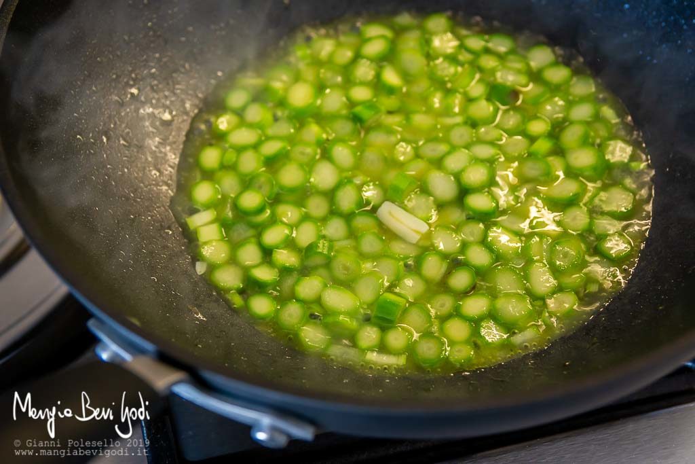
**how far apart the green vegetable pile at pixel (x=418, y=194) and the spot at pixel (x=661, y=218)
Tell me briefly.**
Close to 9.0 cm.

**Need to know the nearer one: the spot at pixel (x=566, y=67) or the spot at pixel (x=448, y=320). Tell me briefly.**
Going with the spot at pixel (x=448, y=320).

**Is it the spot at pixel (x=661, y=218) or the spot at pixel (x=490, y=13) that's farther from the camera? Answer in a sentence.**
It would be the spot at pixel (x=490, y=13).

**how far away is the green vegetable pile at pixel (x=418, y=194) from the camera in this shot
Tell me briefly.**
Roughly 35.4 cm from the viewpoint.

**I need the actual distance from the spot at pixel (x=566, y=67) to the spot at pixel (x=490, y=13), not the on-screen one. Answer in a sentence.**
It's about 4.3 cm.

